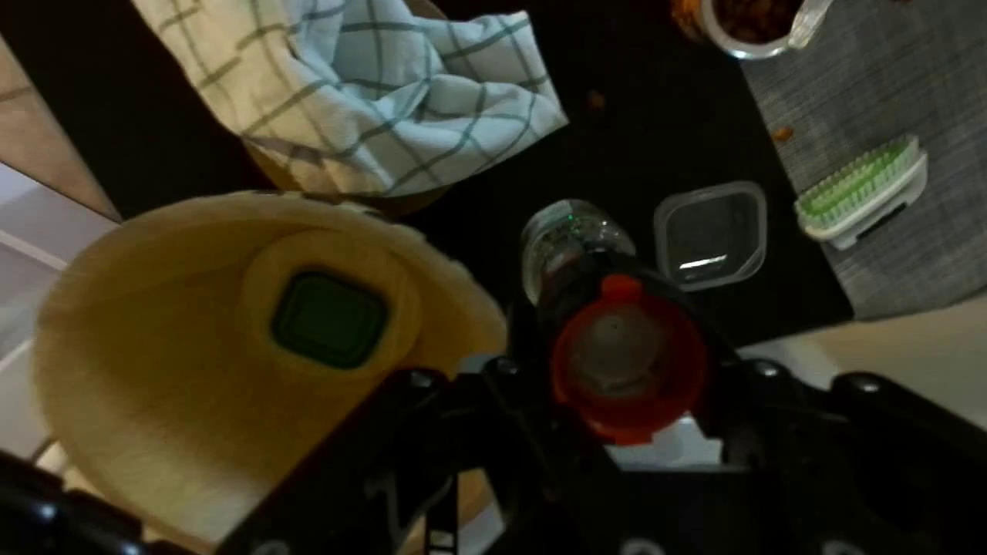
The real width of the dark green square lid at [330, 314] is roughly 8.9 cm.
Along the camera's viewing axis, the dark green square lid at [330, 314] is 49.1 cm out.
